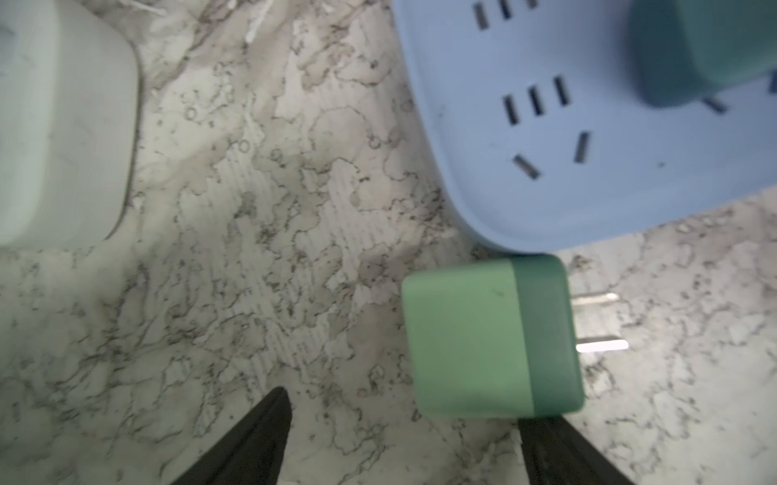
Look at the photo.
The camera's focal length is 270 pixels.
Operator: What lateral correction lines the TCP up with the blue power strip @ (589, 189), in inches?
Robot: 2.3 in to the right.
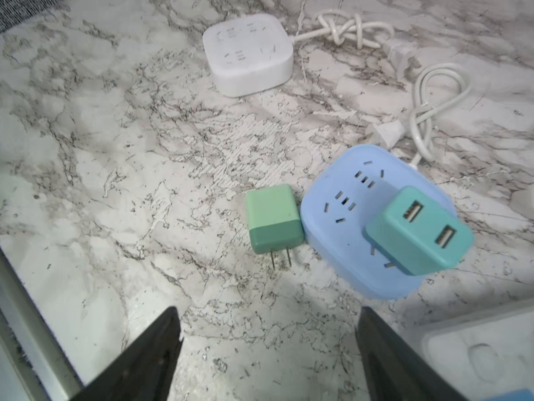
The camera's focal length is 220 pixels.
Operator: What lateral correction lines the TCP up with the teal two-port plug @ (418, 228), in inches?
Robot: 3.0 in to the right.
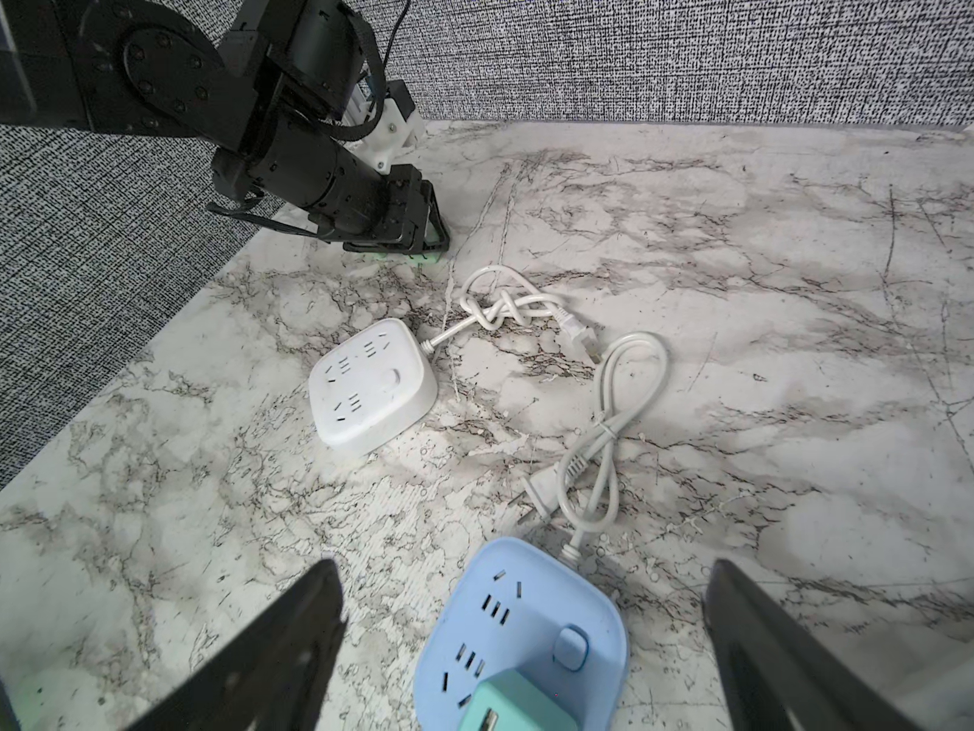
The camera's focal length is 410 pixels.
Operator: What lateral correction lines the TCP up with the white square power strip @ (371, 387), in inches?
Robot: 5.3 in to the left.
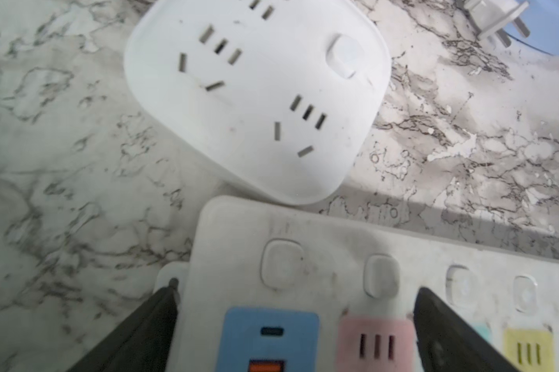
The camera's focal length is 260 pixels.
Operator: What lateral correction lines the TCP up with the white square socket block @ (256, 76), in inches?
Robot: 0.5 in to the left.
